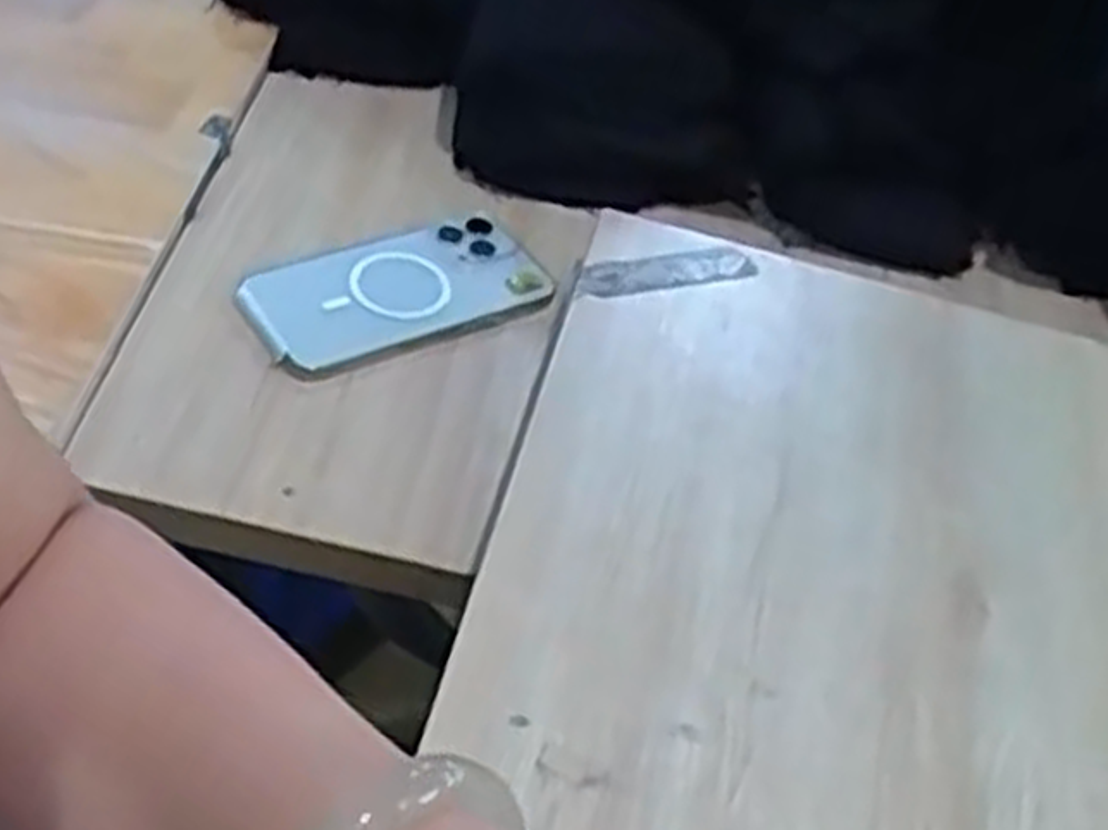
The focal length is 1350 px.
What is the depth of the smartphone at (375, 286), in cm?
71.3
